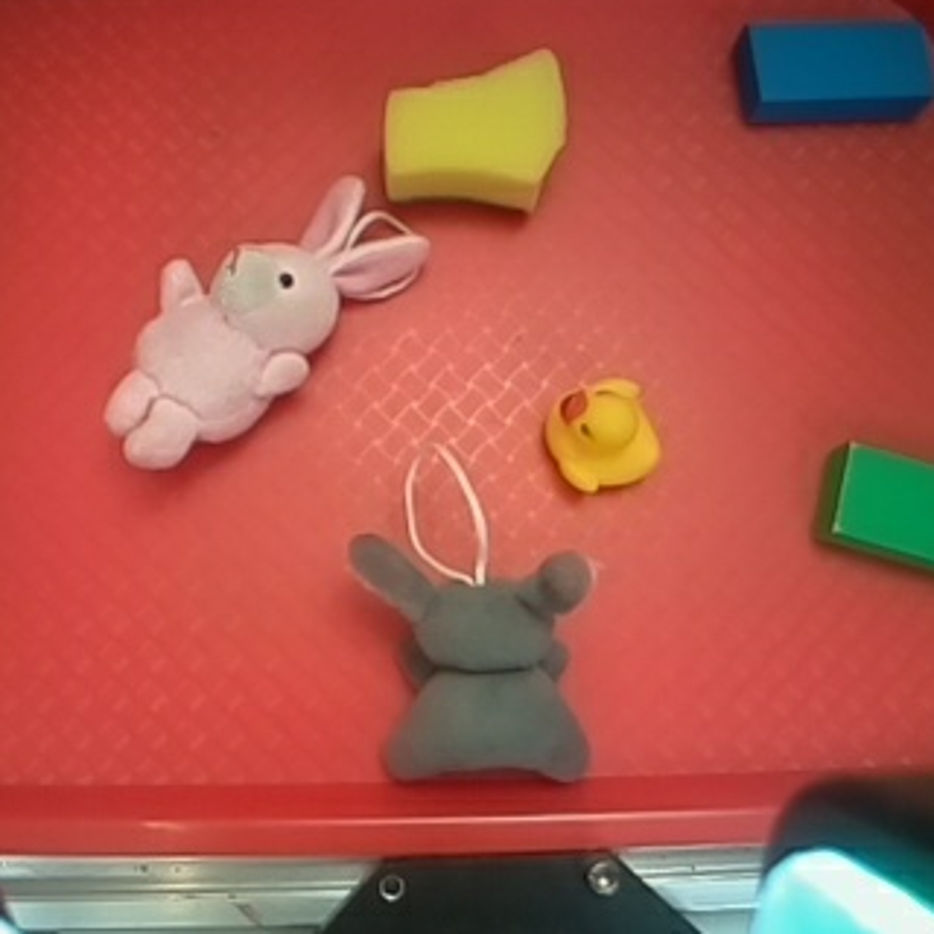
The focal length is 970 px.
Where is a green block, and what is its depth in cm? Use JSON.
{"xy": [926, 512], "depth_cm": 28.2}
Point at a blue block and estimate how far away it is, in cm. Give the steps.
Location: (839, 74)
Edges: (839, 21), (839, 121)
Span in pixels = 121 − 21 = 100 px
True span ≈ 3.2 cm
Distance from the camera = focal length × true span ÷ span in pixels = 970 × 3.2 ÷ 100 = 31.0 cm
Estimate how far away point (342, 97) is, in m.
0.313
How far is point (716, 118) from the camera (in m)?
0.312
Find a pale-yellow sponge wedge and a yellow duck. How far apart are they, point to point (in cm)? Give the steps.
Pale-yellow sponge wedge: pixel (477, 132), depth ≈ 28.1 cm
Yellow duck: pixel (599, 436), depth ≈ 27.7 cm
Difference in the image plane ≈ 9.6 cm
Depth difference = 28.1 − 27.7 = 0.4 cm
Straight-line distance = √(difference in the image plane² + depth difference²) = √(9.6² + 0.4²) = 9.6 cm
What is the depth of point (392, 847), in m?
0.276
